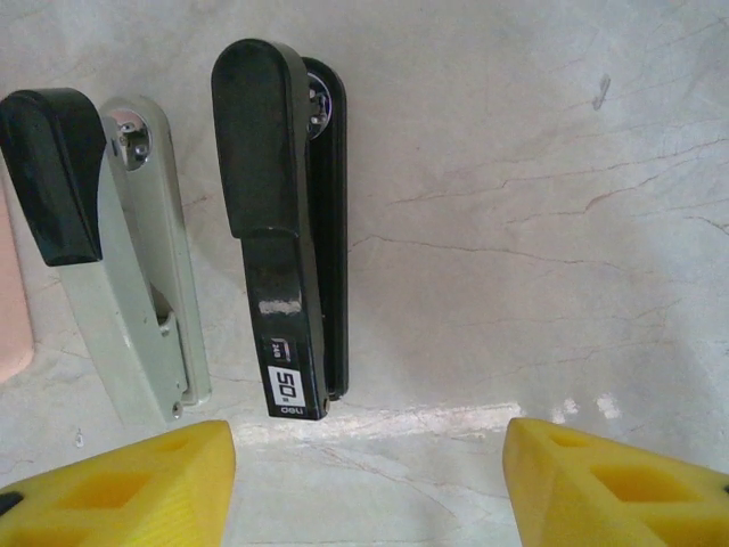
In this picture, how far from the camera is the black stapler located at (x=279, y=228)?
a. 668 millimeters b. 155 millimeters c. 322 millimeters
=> b.
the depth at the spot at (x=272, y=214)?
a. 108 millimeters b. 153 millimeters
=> b.
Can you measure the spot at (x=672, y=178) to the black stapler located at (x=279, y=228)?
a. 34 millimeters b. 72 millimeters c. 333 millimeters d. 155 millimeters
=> d.
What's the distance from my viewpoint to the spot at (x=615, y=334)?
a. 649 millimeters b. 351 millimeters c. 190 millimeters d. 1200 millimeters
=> c.
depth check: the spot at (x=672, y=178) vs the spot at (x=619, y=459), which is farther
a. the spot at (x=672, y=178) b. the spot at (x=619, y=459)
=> a.
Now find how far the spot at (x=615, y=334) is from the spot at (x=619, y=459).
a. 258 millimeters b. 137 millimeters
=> b.
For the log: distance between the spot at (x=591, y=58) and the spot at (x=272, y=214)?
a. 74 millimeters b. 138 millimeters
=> b.
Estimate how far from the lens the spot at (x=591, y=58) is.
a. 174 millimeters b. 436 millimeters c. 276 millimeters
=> a.
